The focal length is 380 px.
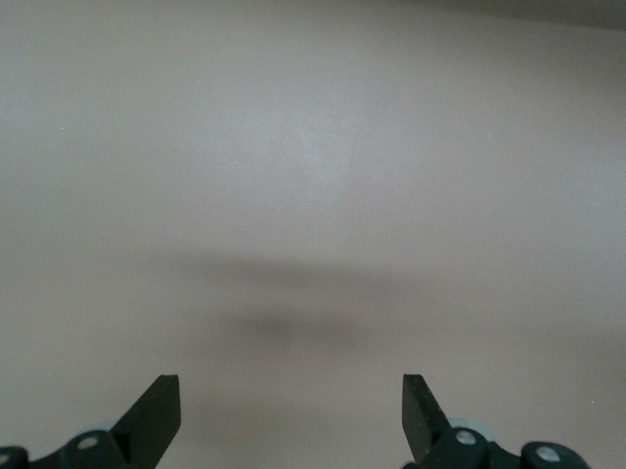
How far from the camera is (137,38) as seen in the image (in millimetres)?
481

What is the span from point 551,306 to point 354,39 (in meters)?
0.459

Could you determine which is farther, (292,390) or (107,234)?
(292,390)

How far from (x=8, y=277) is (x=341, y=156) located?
48.4 centimetres

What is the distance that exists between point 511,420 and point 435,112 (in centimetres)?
46.1

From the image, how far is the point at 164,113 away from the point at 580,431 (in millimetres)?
750

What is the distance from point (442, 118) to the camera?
503 millimetres

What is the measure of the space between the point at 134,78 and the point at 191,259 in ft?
0.809

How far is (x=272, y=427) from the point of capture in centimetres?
55.1

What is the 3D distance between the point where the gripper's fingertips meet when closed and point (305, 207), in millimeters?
364

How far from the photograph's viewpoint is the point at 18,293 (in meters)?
0.517

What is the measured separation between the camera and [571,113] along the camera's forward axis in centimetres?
50.6

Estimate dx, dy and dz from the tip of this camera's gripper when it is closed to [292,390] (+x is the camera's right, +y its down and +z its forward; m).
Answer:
(-0.023, 0.156, 0.380)

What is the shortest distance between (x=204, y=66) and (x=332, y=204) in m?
0.243

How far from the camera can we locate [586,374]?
1.814 feet

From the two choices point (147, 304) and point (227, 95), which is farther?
point (147, 304)

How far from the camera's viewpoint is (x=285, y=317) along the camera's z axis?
0.531 metres

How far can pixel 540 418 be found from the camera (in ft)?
1.834

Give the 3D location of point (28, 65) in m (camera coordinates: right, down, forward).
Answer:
(-0.368, -0.222, 0.482)

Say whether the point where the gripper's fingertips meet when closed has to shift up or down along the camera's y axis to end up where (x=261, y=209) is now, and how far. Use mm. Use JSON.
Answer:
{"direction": "up", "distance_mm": 102}

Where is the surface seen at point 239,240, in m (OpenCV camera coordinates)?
(-0.105, 0.003, 0.516)

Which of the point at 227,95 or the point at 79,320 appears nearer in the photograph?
the point at 227,95

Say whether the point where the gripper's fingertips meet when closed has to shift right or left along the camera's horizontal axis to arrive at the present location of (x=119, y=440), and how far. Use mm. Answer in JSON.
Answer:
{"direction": "left", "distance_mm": 48}

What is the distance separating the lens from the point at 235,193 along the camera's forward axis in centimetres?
50.8

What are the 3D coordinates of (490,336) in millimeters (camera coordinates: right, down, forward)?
(251, 141, 542)
